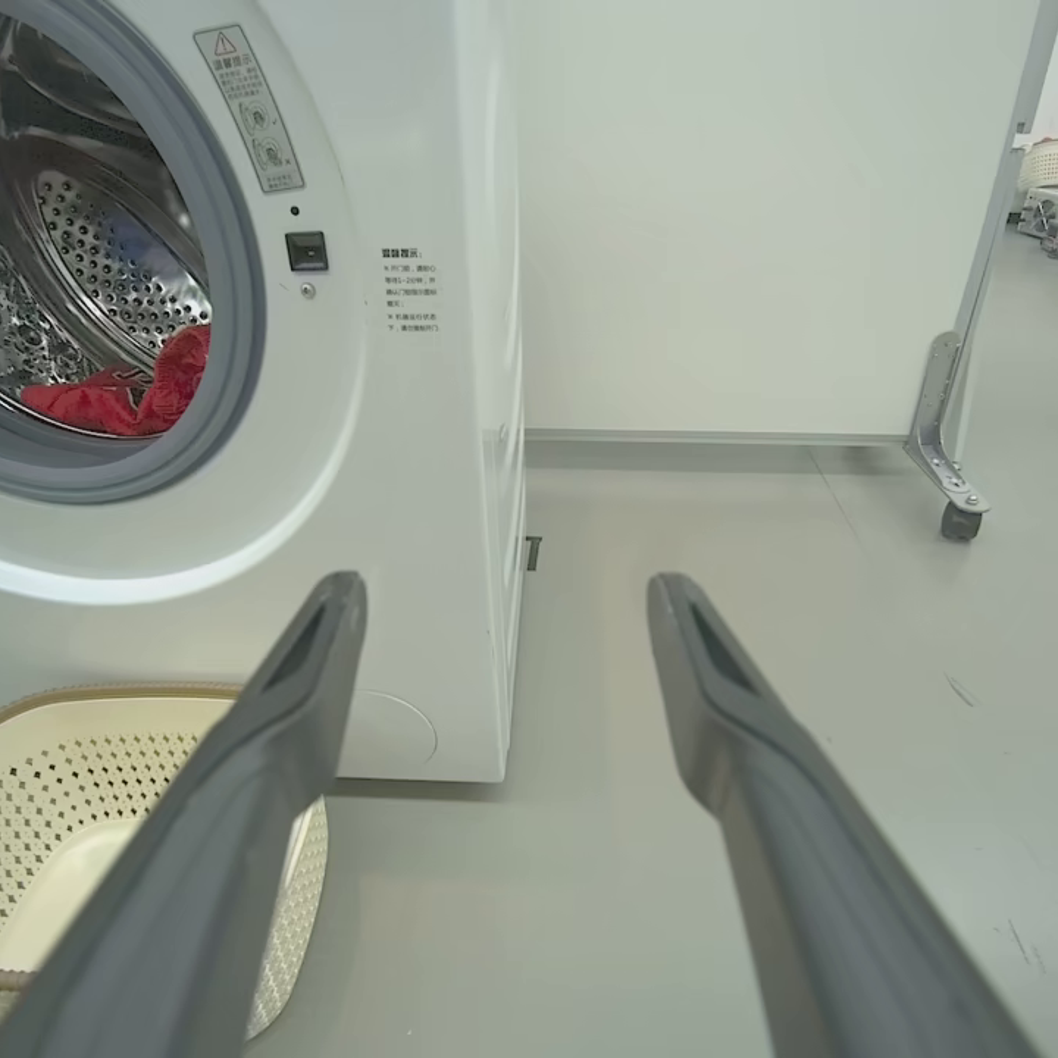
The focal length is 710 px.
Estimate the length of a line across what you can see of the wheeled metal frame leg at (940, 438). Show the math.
Physical size ≈ 25.7 cm
Endpoints: (928, 358), (956, 540)
Size in the image = sqrt((956 - 928)^2 + (540 - 358)^2) = 184 px
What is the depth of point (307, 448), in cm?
46.3
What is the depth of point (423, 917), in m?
0.543
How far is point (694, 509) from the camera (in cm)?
104.0
